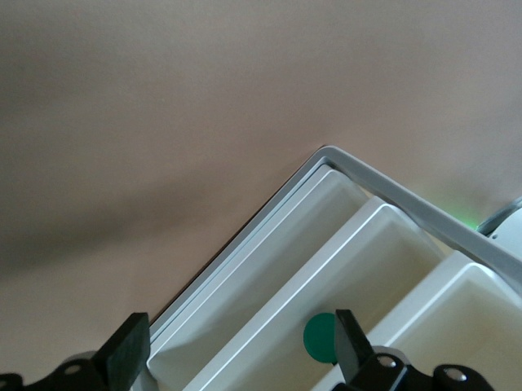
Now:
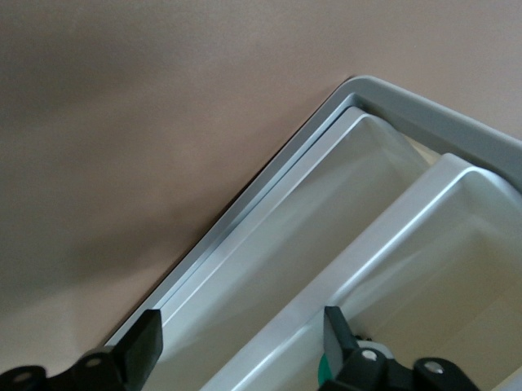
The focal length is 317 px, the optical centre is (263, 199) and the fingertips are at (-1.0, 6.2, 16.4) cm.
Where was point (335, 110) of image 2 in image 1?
[313, 167]
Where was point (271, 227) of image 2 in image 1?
[267, 246]
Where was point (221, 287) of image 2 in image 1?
[228, 292]
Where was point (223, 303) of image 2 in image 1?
[229, 304]
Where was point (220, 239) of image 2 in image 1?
[226, 262]
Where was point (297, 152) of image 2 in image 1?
[288, 194]
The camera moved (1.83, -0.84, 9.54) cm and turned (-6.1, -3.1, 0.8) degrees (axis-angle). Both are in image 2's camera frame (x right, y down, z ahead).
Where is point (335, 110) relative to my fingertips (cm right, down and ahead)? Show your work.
In image 1: (313, 167)
Lens distortion: small
With the camera's turn undone = (313, 167) rotated by (6.1, 3.1, -0.8) degrees = (331, 131)
Parallax in y = 131 − 110 = 21 px
Pixels from centre = 131 − 199 = -68 px
Depth = (focal length × move down − pixels from centre × move ahead) ÷ parallax = (317 × (-0.84) − (-68) × 9.54) ÷ 21 = (-266.28 − (-648.72)) ÷ 21 = 382.44 ÷ 21 = 18.2 cm
Right of the camera = (x − centre x) × depth ÷ focal length = (335 − 263) × 18.2 ÷ 317 = 4.1 cm
Down from the camera = (y − centre y) × depth ÷ focal length = (110 − 199) × 18.2 ÷ 317 = -5.1 cm
From the fingertips = (right, down, depth) − fingertips = (4.1, -5.1, 18.2) − (-1.0, 6.2, 16.4) = (5.1, -11.3, 1.8) cm
Between the fingers? no
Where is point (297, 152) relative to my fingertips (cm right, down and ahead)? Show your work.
In image 1: (288, 194)
Lens distortion: small
With the camera's turn undone = (288, 194) rotated by (6.1, 3.1, -0.8) degrees = (305, 159)
Parallax in x = 305 − 297 = 8 px, too small to triangulate
Estimated depth ≈ 18.5 cm
Right of the camera = (x − centre x) × depth ÷ focal length = (297 − 263) × 18.5 ÷ 317 = 2.0 cm
Down from the camera = (y − centre y) × depth ÷ focal length = (152 − 199) × 18.5 ÷ 317 = -2.7 cm
From the fingertips = (right, down, depth) − fingertips = (2.0, -2.7, 18.5) − (-1.0, 6.2, 16.4) = (3.0, -8.9, 2.1) cm
Between the fingers? no
